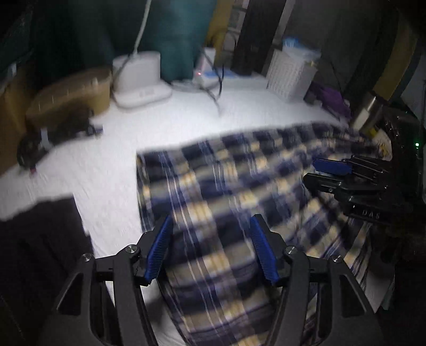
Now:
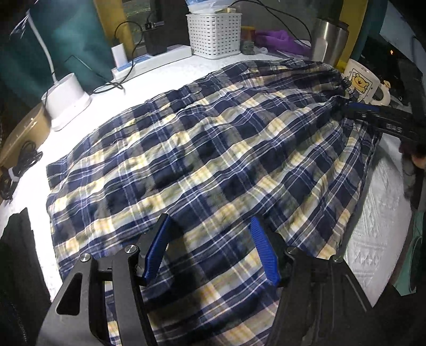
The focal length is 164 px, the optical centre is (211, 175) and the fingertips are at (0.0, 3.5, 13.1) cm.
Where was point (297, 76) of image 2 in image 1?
[354, 146]
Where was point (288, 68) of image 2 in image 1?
[350, 138]
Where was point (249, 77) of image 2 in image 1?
[327, 138]
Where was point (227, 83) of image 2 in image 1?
[315, 139]
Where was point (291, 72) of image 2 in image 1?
[352, 143]
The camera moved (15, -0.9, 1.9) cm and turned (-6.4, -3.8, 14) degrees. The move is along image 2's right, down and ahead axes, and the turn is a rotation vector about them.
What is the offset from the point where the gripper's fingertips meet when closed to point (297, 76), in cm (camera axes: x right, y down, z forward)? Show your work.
Same point in image 1: (354, 146)
Lens distortion: too large to triangulate
Depth by eye ≈ 18.4 cm
Right of the camera ≈ 12.7 cm
Down from the camera ≈ -14.7 cm
Offset = (right, down, depth) − fingertips = (12.7, -14.7, 18.4) − (0.0, 3.5, 13.1) = (12.7, -18.2, 5.3) cm
Would the fingertips close on that exact spot? no
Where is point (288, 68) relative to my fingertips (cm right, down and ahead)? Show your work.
Same point in image 1: (350, 138)
Lens distortion: too large to triangulate
Depth by eye ≈ 18.3 cm
Right of the camera ≈ 11.2 cm
Down from the camera ≈ -15.8 cm
Offset = (right, down, depth) − fingertips = (11.2, -15.8, 18.3) − (0.0, 3.5, 13.1) = (11.2, -19.3, 5.2) cm
Would the fingertips close on that exact spot? no
